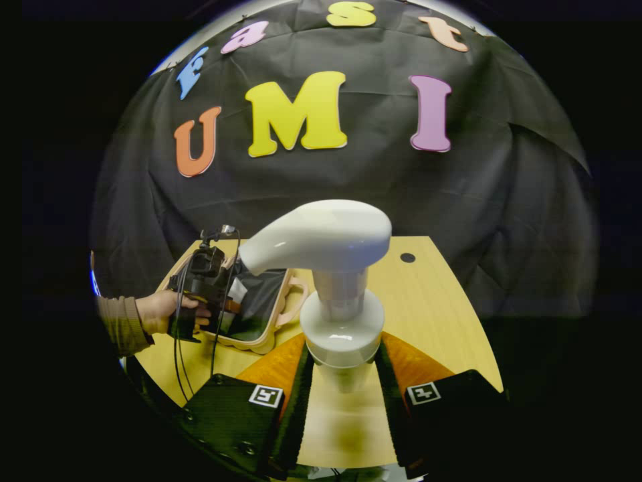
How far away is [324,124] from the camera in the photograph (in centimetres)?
62.7

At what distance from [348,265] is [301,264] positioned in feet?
0.05

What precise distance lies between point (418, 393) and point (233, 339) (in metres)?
0.41

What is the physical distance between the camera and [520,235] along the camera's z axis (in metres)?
0.67

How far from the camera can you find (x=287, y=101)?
1.929 feet

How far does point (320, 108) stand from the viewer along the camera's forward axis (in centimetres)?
59.7

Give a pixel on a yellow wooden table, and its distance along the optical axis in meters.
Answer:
(437, 314), 0.472 meters

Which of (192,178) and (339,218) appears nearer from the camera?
(339,218)

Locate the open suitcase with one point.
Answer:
(279, 314)

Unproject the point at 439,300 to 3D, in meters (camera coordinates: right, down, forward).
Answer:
(0.320, 0.179, 0.512)

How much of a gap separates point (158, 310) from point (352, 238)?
369 mm

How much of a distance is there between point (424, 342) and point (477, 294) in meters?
0.79

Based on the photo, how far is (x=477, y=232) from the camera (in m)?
0.79

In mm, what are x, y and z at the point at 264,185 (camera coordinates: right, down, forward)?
(-206, -232, 758)

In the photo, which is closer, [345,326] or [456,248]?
[345,326]

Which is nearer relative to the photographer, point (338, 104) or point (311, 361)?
point (311, 361)

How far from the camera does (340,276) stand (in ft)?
0.25

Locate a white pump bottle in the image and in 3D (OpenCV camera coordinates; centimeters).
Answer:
(330, 268), at (0.3, 1.0, 7.3)

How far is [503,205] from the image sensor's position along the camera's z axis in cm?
70.4

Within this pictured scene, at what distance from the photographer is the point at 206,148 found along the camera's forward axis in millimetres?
691
